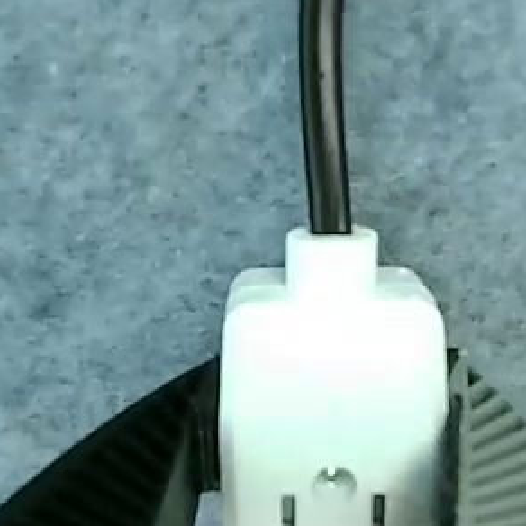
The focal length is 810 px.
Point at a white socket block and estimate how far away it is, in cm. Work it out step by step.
Location: (328, 380)
Endpoints: (218, 426), (441, 431)
Apparent size = √((441 − 218)² + (431 − 426)²) = 223 px
Physical size ≈ 3.0 cm
Distance from the camera = focal length × physical size ÷ apparent size = 810 × 3.0 ÷ 223 = 10.9 cm
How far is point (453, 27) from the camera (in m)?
0.10
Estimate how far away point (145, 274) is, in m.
0.12
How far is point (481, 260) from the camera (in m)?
0.12
